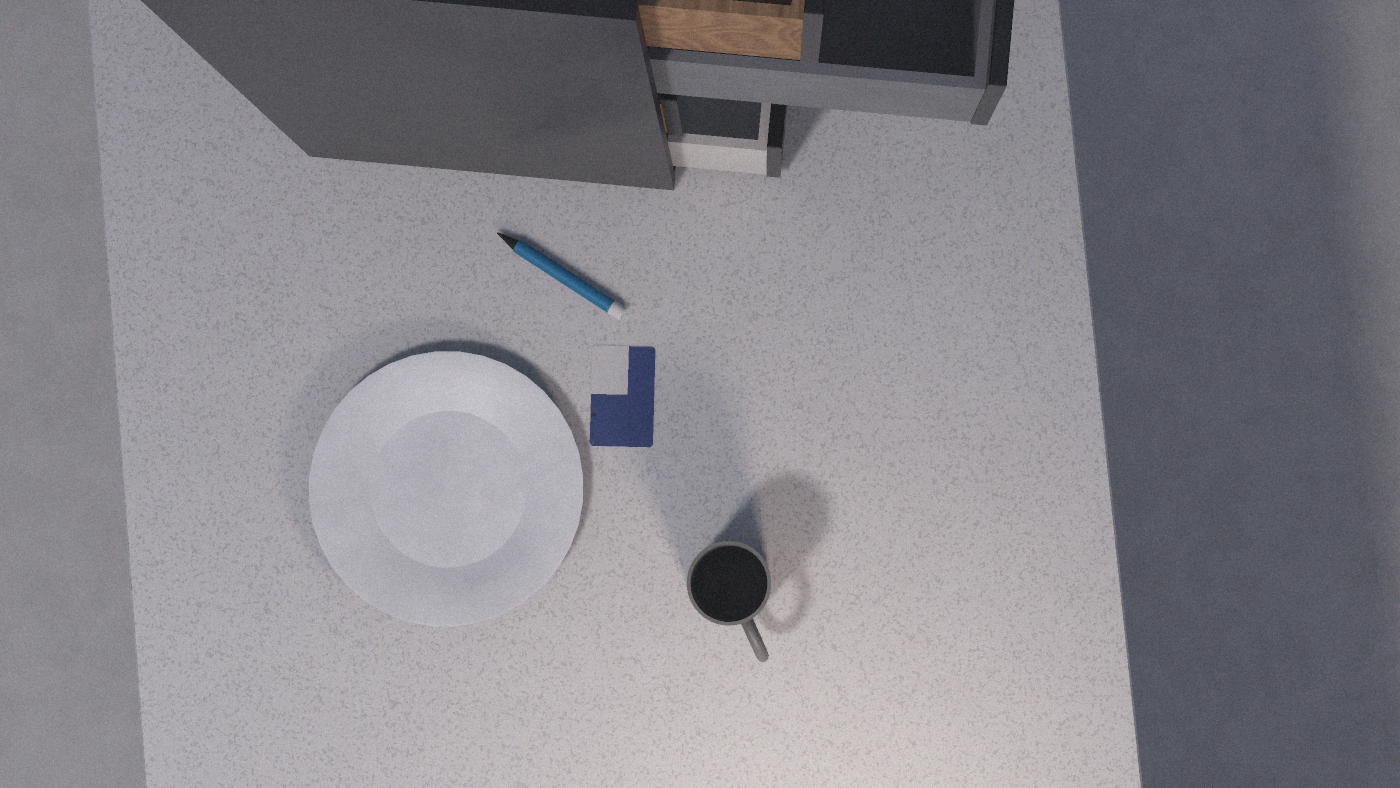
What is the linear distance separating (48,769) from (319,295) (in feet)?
2.926

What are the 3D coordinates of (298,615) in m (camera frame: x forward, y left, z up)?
(2.063, 0.342, -0.188)

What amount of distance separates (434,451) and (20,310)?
2.878 feet

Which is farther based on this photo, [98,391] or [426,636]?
[98,391]

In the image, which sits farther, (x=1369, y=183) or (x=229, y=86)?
(x=1369, y=183)

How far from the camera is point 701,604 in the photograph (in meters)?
2.051

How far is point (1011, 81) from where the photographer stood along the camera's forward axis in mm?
2082

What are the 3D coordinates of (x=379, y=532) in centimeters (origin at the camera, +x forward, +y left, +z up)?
(206.2, 27.3, -11.8)

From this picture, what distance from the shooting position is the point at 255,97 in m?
1.830

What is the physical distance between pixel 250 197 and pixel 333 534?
0.301m

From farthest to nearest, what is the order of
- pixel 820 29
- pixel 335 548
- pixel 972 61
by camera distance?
pixel 335 548
pixel 972 61
pixel 820 29

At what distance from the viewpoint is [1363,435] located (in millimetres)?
2693

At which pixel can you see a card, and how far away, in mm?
(622,396), 2069 mm

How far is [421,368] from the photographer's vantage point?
6.756ft

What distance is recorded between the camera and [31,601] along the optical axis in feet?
8.913

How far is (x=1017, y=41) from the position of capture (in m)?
2.084

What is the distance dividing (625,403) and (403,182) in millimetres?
271

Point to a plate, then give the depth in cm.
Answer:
(446, 488), 206.4 cm

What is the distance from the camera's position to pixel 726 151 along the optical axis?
1.975 meters
